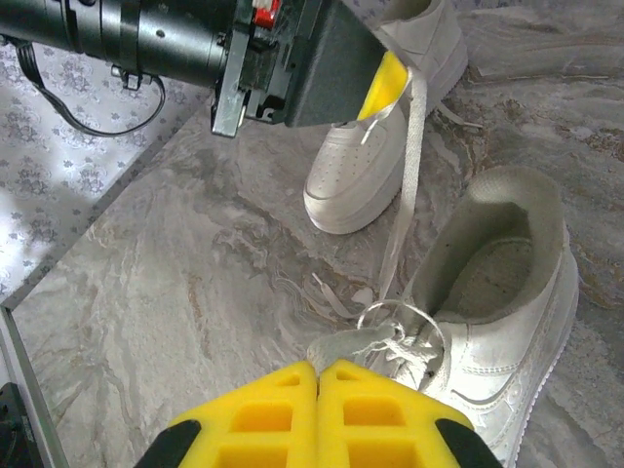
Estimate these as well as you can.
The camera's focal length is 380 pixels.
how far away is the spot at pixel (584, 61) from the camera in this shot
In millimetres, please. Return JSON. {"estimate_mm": 365}
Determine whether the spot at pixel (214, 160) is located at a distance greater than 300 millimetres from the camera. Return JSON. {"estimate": true}
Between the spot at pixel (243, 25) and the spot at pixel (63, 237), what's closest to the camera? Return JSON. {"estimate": "spot at pixel (243, 25)"}
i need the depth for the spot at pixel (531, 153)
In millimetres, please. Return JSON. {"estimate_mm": 335}
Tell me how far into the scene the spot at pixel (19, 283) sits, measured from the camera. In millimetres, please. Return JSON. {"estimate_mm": 653}
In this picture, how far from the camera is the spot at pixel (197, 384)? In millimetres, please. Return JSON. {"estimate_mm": 360}
